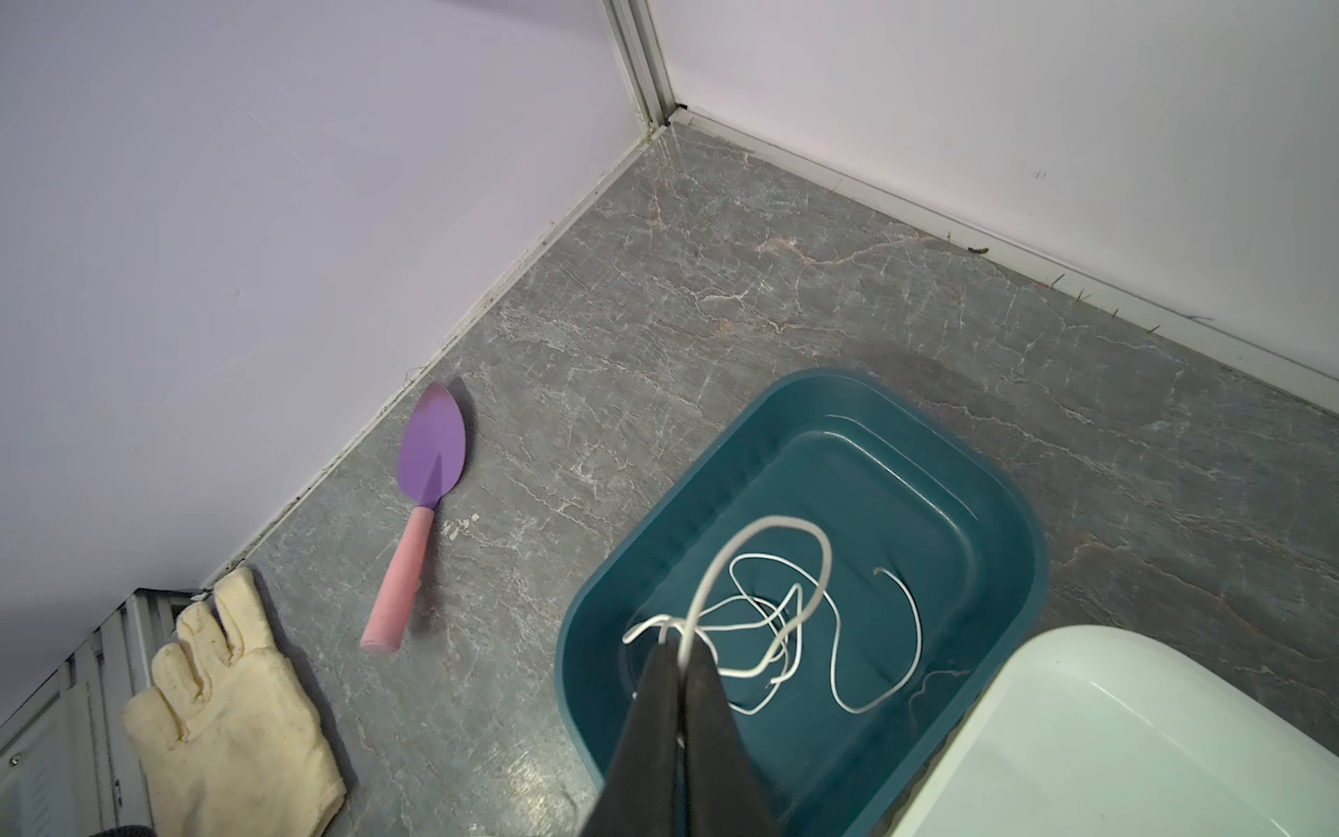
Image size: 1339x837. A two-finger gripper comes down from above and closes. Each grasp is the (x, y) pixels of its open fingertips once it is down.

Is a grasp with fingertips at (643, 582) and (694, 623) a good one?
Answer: No

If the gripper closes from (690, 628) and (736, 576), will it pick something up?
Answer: Yes

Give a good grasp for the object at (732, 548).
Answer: [[718, 637], [730, 526]]

